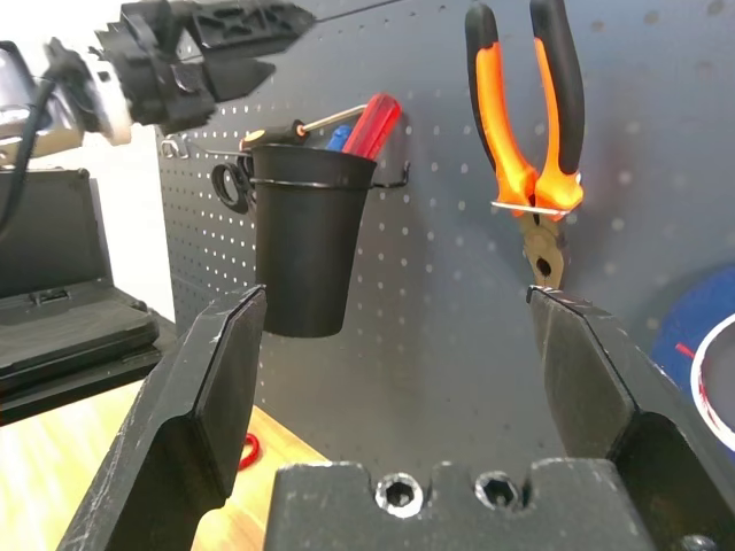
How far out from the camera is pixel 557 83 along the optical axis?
0.638 ft

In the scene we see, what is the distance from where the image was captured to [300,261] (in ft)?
0.917

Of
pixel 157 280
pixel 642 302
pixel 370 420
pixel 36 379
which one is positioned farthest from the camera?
pixel 157 280

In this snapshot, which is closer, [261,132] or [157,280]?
[261,132]

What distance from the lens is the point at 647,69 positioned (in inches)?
8.46

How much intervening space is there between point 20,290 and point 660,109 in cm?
146.2

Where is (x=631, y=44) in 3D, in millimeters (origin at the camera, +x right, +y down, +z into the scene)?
(128, -110, 218)

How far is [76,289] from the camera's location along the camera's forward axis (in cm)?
126.7

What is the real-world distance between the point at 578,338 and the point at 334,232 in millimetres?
200

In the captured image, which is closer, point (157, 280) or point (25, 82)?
point (25, 82)

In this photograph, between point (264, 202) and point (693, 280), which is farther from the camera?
point (264, 202)

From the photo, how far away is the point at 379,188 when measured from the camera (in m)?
0.352

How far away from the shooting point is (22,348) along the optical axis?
0.813m

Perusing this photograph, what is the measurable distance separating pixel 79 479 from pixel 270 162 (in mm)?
386

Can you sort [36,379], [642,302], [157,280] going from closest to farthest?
[642,302]
[36,379]
[157,280]

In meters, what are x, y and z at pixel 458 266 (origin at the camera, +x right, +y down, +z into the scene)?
(0.065, -0.005, 0.310)

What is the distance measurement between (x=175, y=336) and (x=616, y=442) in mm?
1040

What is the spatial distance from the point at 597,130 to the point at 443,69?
0.354 ft

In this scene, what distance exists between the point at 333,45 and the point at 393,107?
3.78 inches

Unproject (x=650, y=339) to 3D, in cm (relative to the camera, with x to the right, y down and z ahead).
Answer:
(14.7, 3.4, 23.2)

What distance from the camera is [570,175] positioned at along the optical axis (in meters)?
0.216

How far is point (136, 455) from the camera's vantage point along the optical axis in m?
0.071

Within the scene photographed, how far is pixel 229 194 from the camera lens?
0.484 metres
